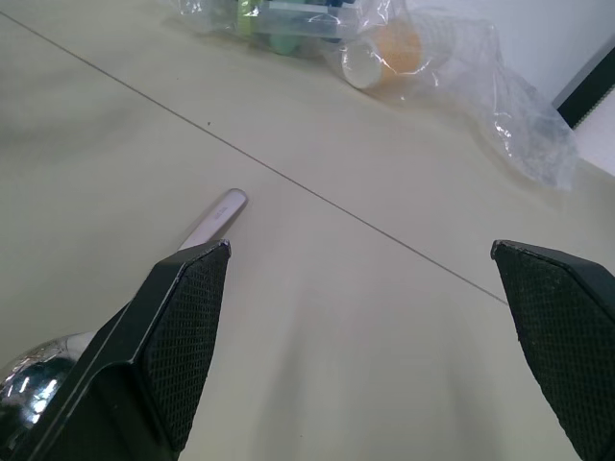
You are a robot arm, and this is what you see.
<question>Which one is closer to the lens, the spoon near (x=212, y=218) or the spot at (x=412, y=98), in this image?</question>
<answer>The spoon near (x=212, y=218).</answer>
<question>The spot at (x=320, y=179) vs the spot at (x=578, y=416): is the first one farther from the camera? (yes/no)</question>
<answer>Yes.</answer>
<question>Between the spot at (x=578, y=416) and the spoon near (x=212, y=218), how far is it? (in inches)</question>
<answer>7.6 inches.</answer>
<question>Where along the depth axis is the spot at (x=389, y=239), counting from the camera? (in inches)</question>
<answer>11.0 inches.</answer>
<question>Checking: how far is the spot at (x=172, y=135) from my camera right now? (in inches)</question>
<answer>10.9 inches.</answer>
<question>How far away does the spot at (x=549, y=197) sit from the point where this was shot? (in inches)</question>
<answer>17.0 inches.</answer>
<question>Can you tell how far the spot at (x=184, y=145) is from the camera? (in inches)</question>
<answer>10.8 inches.</answer>
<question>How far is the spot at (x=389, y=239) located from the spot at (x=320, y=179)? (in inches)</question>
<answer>2.9 inches.</answer>
